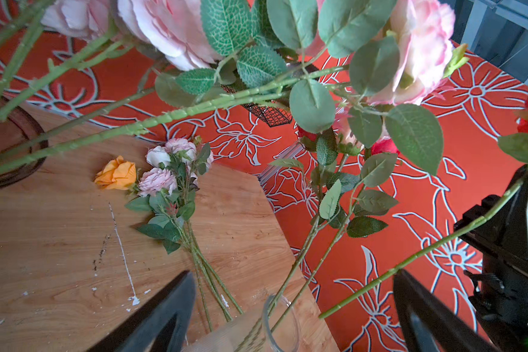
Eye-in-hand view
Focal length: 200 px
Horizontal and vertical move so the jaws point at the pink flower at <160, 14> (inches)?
3.1 left, 4.3 up
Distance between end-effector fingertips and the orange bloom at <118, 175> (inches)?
17.2
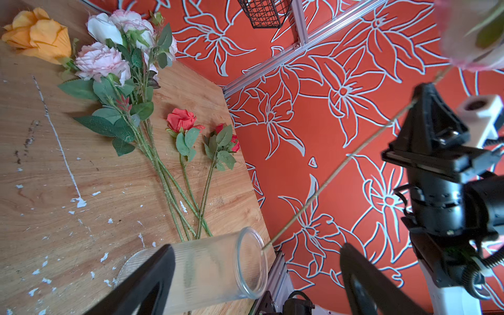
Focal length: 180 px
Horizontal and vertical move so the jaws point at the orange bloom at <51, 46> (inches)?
10.8 left, 3.9 up
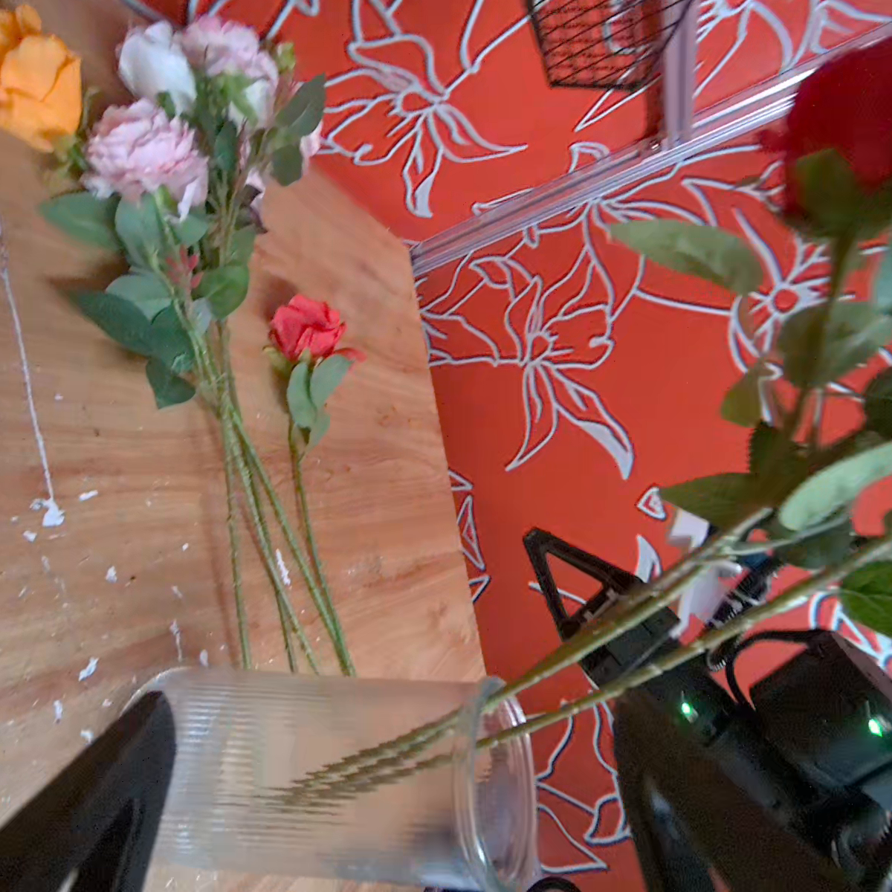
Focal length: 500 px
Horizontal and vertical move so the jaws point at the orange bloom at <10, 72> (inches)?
7.4 left, 4.9 up
